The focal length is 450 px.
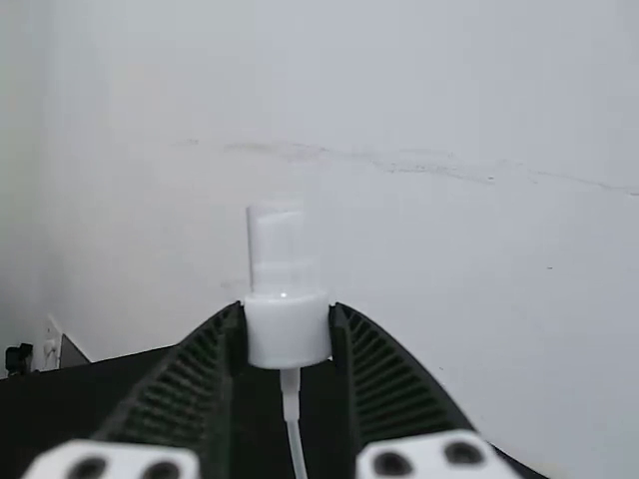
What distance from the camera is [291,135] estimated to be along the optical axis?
563mm

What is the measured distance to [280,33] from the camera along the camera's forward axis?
55.7cm

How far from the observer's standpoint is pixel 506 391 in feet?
1.288

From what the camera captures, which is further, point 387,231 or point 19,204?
point 19,204

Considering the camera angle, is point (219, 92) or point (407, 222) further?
point (219, 92)

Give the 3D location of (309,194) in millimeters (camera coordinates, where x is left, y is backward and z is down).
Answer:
(5, -550, -46)

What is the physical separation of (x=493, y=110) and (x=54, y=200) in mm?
1078

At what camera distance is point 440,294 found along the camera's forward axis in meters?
0.436

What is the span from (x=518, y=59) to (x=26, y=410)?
1.552ft

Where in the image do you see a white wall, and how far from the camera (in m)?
(449, 99), 0.421 m

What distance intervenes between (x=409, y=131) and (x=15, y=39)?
4.005 ft

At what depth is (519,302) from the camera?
38.6cm

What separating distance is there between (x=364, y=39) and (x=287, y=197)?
0.675 feet

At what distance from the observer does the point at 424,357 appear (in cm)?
44.7

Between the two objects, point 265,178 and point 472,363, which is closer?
point 472,363

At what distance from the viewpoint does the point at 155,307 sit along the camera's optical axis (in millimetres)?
837

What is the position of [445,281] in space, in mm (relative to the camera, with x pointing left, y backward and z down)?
(-126, -432, 47)

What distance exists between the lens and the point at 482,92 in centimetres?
40.1
